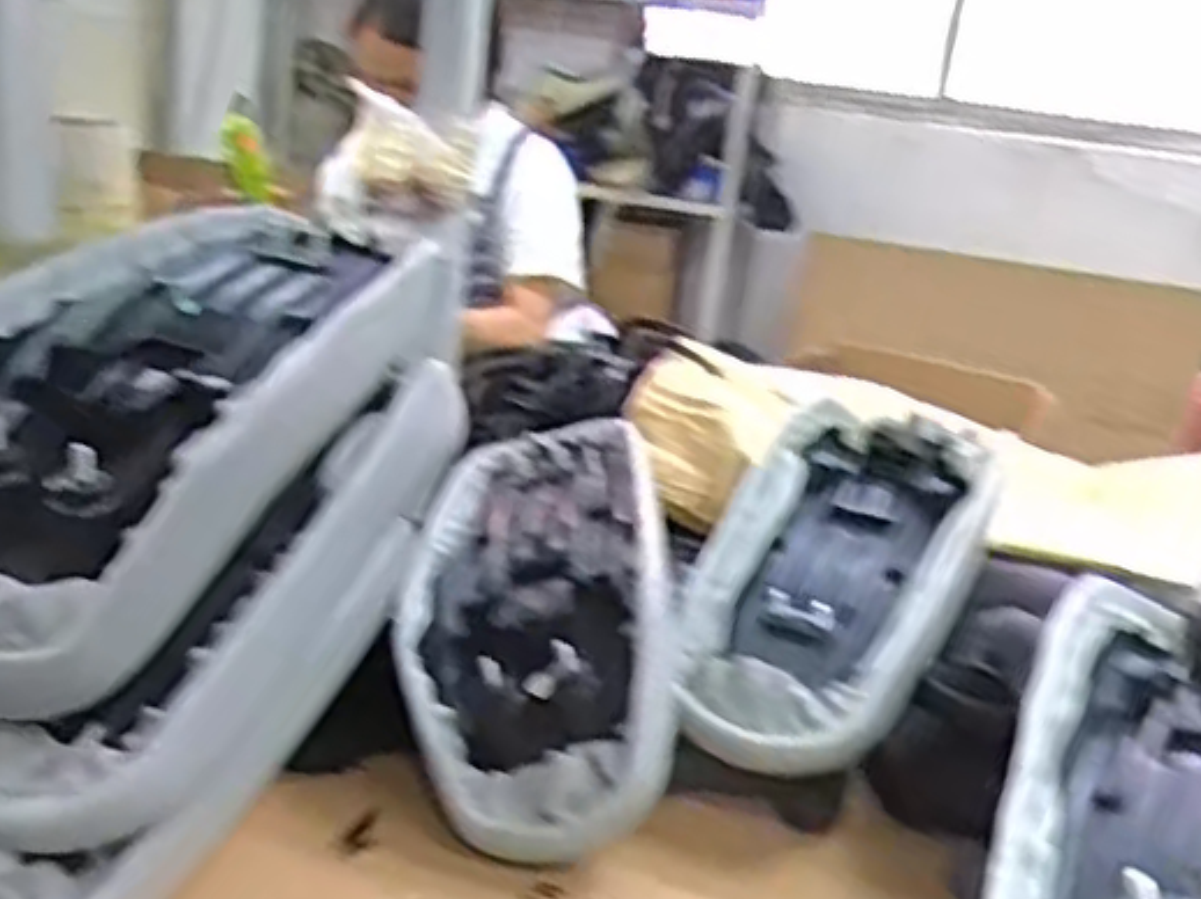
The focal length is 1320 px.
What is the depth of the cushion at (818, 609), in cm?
92.0
